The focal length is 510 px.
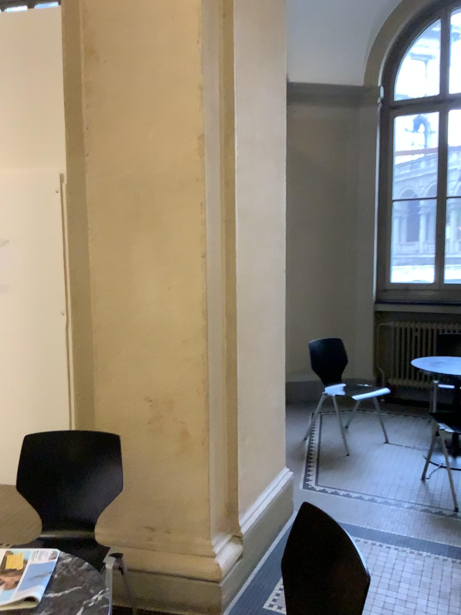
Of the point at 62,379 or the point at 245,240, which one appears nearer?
the point at 245,240

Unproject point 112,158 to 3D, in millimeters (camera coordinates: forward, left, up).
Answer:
(2221, 513, 635)

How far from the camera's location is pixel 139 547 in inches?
91.9

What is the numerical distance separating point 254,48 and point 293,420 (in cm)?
324

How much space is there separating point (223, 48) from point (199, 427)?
1664 millimetres

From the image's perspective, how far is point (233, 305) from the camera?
93.0 inches

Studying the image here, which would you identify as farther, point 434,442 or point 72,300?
point 434,442

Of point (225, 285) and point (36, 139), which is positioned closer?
point (225, 285)

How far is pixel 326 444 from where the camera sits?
4.09 metres

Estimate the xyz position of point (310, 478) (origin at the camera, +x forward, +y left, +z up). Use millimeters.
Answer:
(3527, -537, -1182)

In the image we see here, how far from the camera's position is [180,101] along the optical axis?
214 centimetres

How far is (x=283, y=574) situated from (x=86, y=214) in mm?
1637

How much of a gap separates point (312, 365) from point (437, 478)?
1.35 metres

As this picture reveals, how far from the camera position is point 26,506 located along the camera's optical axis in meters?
3.21

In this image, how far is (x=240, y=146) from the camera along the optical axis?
2.36 m

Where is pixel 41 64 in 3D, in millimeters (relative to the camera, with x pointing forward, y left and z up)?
(3250, 1205, 1522)

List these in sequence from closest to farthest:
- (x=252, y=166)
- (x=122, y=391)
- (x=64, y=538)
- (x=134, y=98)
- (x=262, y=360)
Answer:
(x=64, y=538), (x=134, y=98), (x=122, y=391), (x=252, y=166), (x=262, y=360)

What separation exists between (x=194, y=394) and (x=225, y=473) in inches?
17.8

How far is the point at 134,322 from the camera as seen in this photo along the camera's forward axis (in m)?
2.28

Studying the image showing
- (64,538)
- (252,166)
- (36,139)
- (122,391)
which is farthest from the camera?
(36,139)

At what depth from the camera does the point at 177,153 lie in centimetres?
216

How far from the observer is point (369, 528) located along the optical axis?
113 inches

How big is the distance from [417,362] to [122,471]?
90.8 inches
